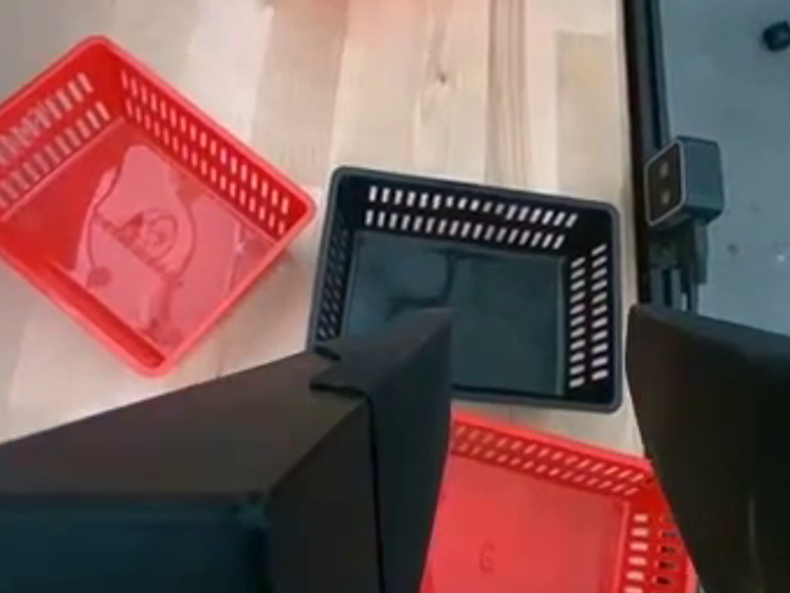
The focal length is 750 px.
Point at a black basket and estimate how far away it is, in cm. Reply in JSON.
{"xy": [496, 254], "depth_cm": 45.7}
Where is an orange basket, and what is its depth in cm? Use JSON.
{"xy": [558, 549], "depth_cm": 39.8}
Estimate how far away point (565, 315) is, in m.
0.450
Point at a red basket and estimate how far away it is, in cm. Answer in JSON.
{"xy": [98, 184], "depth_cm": 42.7}
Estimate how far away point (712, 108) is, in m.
1.555
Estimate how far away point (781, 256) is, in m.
1.437
